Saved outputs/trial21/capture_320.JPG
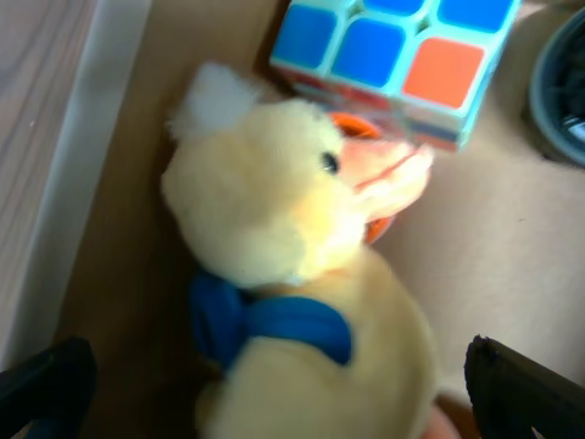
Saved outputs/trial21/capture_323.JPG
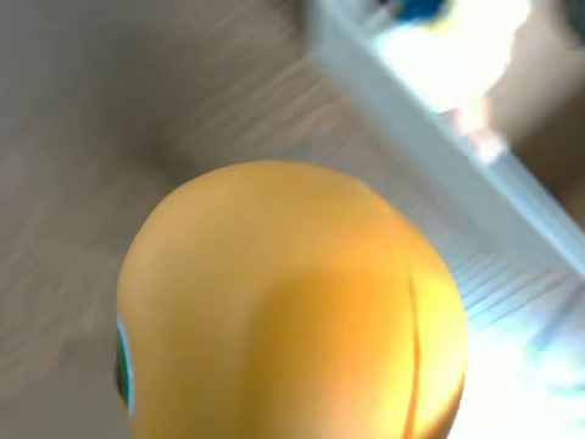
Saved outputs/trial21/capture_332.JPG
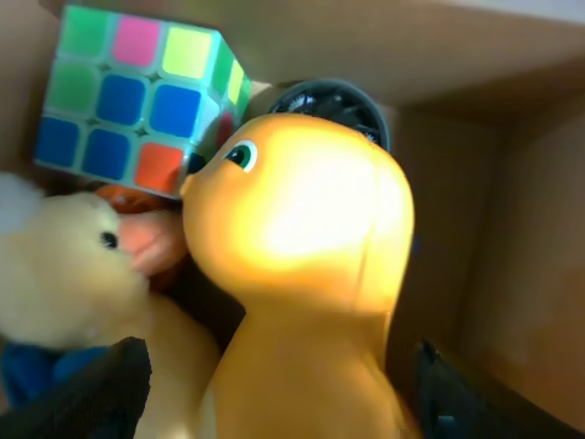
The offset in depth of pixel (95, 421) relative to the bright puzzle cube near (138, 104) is -56 mm.
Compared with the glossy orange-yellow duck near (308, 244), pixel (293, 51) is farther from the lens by 27 mm.
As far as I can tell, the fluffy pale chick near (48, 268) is 116 mm from the camera.
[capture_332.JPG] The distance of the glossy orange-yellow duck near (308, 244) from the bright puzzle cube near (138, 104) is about 74 mm.
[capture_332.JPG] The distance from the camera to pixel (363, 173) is 105 mm.
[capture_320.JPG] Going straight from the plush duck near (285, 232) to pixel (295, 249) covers 5 mm.
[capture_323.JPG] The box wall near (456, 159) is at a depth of 190 mm.
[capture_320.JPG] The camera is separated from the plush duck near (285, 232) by 90 mm.
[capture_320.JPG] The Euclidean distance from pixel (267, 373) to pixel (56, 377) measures 44 mm.
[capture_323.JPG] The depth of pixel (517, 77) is 269 mm.
